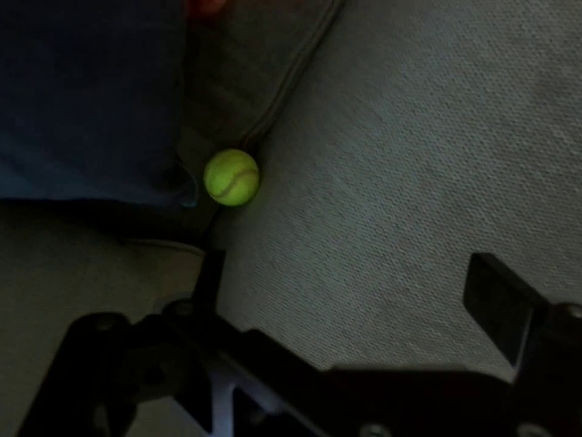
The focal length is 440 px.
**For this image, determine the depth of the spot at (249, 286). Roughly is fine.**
43 cm

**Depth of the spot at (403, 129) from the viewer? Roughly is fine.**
34 cm

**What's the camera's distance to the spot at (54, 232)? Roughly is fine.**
40 cm

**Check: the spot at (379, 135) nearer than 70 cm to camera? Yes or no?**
Yes

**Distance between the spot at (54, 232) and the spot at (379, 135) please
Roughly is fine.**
30 cm

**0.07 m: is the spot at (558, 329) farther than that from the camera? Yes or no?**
Yes

